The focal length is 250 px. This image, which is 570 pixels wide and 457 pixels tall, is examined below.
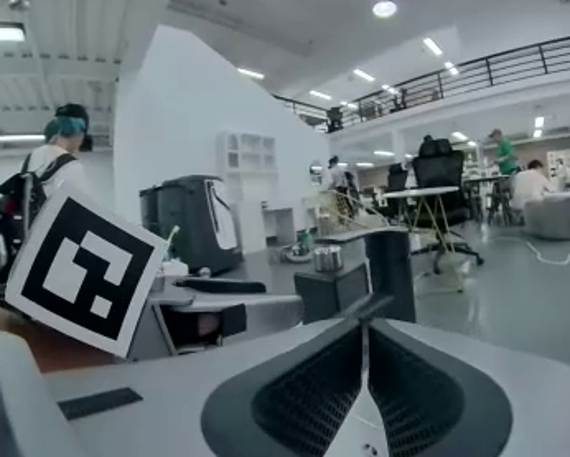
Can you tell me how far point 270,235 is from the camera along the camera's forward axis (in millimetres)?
4474

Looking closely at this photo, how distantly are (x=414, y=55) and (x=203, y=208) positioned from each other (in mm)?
6730

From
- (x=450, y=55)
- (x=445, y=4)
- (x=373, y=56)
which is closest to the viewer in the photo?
(x=445, y=4)

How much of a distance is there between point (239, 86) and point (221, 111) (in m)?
0.643

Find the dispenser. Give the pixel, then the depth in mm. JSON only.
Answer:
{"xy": [327, 286], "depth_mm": 258}

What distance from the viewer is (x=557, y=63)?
7.287 feet

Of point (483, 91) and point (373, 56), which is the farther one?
point (373, 56)

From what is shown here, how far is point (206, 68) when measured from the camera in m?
3.633

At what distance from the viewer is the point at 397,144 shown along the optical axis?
563.3 cm

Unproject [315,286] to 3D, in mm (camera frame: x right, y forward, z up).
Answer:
(31, 269, -62)

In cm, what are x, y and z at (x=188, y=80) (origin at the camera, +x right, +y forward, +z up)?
(-155.1, 343.7, 210.9)

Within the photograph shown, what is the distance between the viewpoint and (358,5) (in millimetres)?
4476

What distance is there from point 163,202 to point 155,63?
202.0 centimetres

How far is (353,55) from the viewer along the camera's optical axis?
5987 mm

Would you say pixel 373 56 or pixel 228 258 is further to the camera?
pixel 373 56

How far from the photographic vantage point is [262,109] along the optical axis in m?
4.374

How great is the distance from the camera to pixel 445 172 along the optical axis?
186.9 centimetres

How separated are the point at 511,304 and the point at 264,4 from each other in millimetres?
7215
